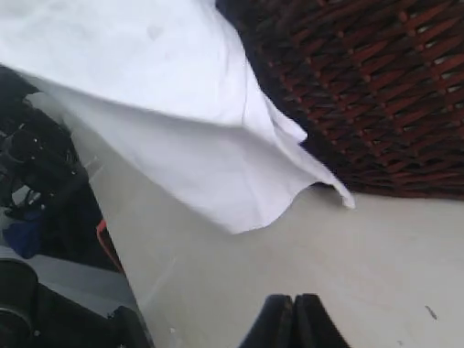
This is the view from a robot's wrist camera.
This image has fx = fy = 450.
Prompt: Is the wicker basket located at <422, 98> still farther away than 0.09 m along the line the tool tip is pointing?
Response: yes

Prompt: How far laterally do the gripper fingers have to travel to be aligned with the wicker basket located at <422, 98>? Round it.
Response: 9 cm right

